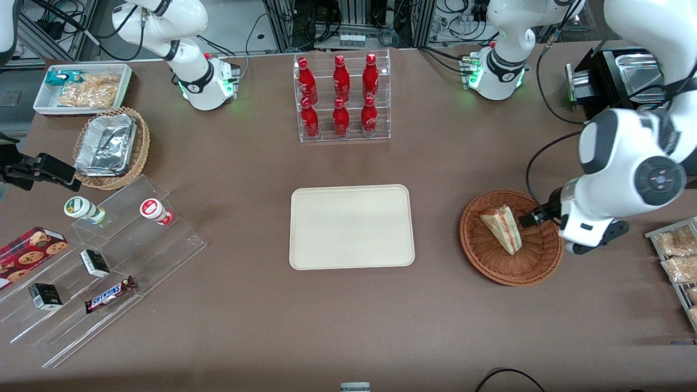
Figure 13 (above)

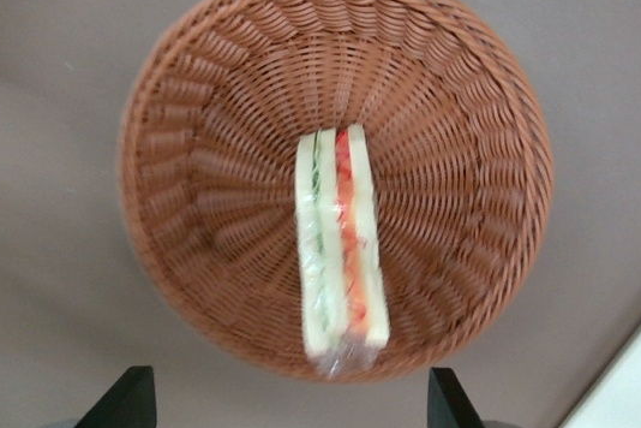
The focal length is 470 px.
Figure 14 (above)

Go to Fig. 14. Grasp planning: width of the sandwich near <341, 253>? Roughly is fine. It's about 50mm across.
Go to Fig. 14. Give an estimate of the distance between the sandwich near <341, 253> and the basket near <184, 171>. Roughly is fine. ~149mm
